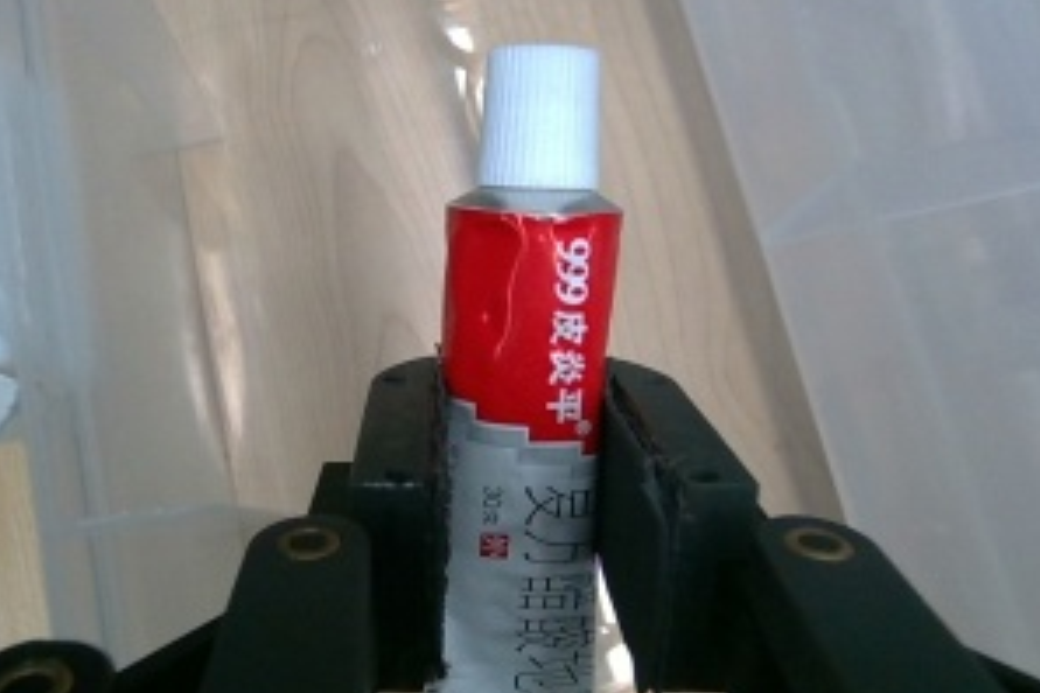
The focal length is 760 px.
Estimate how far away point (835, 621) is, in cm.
6.1
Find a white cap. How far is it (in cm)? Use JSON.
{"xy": [544, 117], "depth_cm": 9.1}
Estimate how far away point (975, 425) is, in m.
0.234
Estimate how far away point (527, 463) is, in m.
0.093
